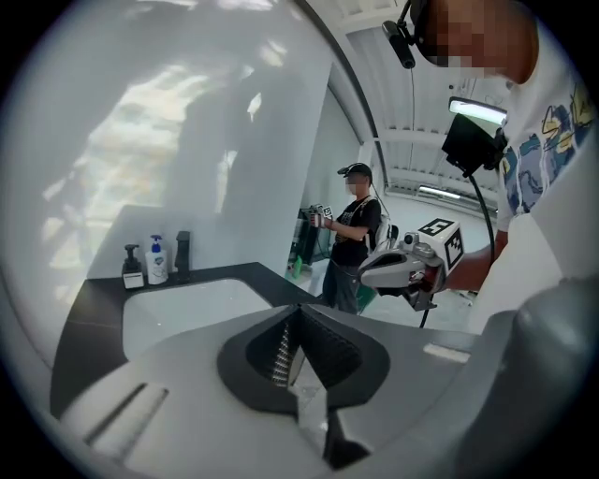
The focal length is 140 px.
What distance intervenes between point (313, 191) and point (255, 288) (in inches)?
45.86

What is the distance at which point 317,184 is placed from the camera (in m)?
1.45

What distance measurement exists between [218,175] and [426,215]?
15.596 ft

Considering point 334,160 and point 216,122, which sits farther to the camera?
point 334,160

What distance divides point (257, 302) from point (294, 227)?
613mm

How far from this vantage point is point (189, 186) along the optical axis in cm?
43.7

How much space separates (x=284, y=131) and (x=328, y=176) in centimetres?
98.3

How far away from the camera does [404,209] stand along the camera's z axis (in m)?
3.61

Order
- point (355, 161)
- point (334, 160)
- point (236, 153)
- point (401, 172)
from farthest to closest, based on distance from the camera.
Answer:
point (401, 172)
point (355, 161)
point (334, 160)
point (236, 153)

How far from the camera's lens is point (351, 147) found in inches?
72.55

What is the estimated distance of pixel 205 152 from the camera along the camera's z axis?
1.442 ft

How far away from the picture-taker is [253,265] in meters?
0.74

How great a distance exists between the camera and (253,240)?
29.52 inches

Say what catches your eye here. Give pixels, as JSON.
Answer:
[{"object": "white bottle", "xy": [156, 260]}, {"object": "dark bottle", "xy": [131, 267]}]

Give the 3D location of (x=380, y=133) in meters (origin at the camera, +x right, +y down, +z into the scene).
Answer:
(1.335, -1.757, 1.853)

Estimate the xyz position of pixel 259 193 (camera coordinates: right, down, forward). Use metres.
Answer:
(-0.212, -0.234, 0.700)

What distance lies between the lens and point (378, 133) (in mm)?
1856

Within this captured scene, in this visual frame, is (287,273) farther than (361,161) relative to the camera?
No
